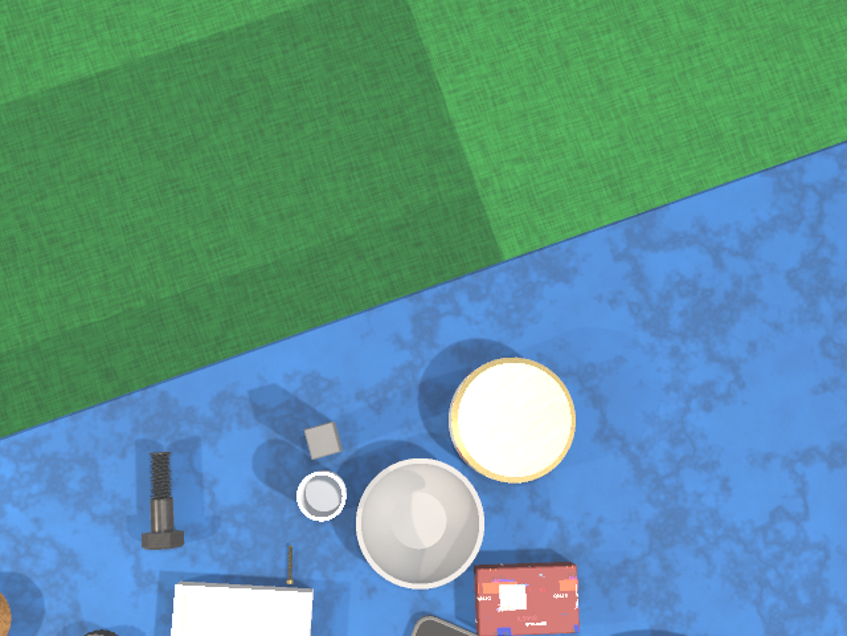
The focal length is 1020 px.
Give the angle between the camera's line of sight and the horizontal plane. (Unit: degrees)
83°

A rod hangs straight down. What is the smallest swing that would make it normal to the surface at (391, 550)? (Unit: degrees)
41°

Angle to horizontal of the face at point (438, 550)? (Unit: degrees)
37°

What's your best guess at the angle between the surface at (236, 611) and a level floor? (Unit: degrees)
0°

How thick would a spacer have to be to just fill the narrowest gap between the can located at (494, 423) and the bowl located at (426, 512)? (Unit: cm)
0.8 cm

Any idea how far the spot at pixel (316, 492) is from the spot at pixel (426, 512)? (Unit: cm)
7.8 cm

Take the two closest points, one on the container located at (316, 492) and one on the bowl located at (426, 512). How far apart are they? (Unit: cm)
0.9 cm

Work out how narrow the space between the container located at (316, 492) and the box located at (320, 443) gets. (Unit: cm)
0.8 cm

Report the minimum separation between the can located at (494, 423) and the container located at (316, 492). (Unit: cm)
8.0 cm

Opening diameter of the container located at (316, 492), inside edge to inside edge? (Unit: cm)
2.8 cm

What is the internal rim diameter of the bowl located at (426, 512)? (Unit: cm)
8.0 cm

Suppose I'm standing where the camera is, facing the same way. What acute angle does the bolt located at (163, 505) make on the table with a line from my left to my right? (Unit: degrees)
87°

